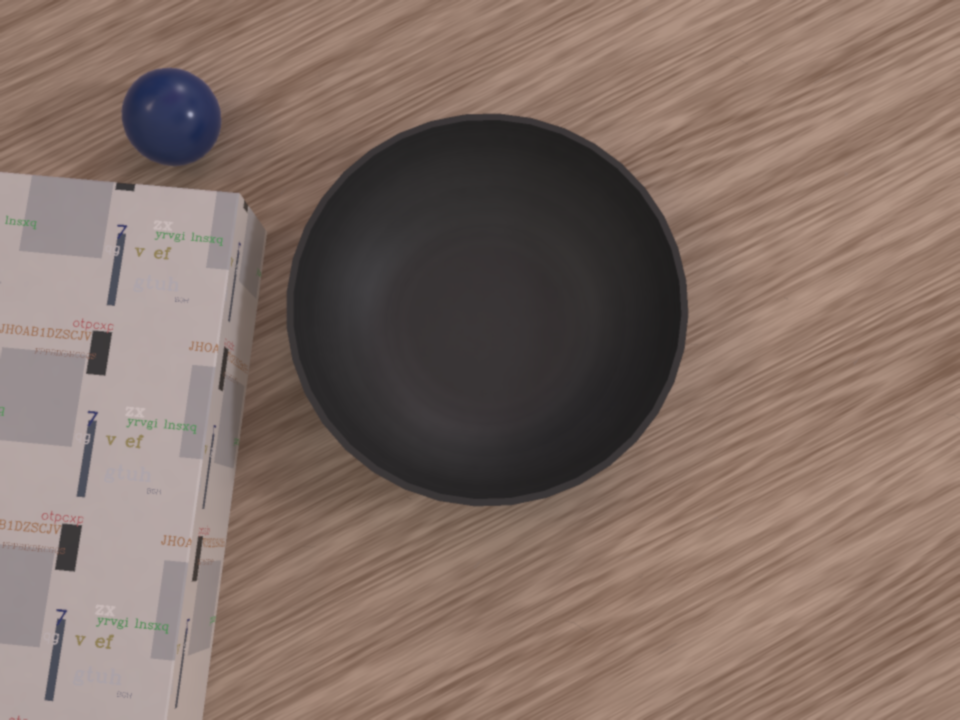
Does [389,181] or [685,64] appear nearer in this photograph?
[389,181]

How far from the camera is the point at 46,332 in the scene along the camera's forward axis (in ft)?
1.432

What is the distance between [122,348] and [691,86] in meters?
0.289

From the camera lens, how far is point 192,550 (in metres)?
0.425

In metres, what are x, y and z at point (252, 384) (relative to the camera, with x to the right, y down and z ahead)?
(-0.104, 0.011, 0.491)

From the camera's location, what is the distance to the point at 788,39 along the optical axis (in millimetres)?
517

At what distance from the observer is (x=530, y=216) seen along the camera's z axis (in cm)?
49.4

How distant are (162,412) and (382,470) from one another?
9.1 centimetres

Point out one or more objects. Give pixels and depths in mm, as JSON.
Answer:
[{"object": "ball", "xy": [171, 116], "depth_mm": 469}]

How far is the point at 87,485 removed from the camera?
42.6 centimetres

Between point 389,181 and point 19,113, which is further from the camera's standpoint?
point 19,113

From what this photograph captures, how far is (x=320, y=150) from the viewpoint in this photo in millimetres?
510

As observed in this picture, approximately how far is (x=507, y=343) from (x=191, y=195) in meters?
0.152

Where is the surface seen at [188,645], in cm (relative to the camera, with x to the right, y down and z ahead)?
(-11.8, 11.5, 43.2)

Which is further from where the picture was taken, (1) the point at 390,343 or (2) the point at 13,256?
(1) the point at 390,343

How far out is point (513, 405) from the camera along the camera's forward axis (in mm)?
484

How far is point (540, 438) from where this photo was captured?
0.472m

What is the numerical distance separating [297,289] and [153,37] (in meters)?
0.164
